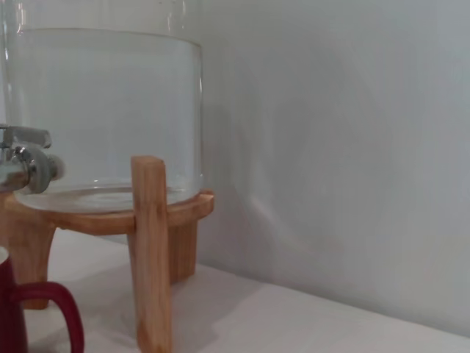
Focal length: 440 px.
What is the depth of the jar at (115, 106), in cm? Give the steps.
Physical size ≈ 14.2 cm
Opposite edges: (6, 106), (200, 106)
Apparent size = 200 - 6 = 194 px
Depth = focal length × physical size / apparent size = 440 × 14.2 / 194 = 32.2 cm
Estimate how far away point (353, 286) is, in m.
0.430
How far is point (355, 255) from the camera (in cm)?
42.3
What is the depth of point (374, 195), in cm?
40.2
